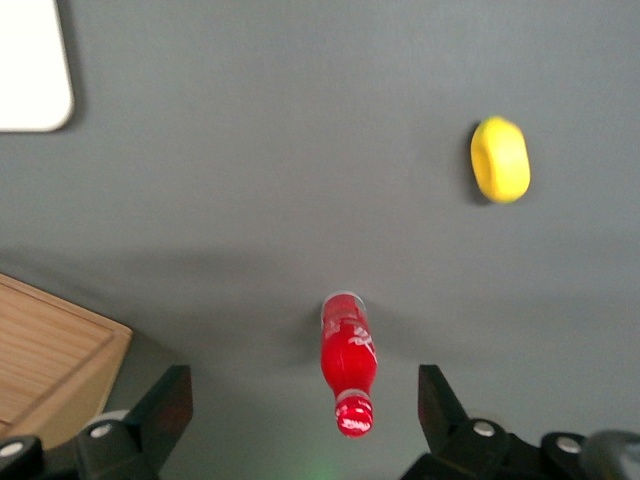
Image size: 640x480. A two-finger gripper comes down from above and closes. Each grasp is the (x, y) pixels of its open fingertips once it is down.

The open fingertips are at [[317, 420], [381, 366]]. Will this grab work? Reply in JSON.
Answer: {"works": true}

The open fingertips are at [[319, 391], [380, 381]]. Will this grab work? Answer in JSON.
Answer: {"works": true}

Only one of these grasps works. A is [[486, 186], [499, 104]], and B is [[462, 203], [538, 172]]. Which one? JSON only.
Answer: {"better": "B", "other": "finger_hits_object"}

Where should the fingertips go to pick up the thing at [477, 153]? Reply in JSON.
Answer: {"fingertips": [[456, 172], [533, 155]]}

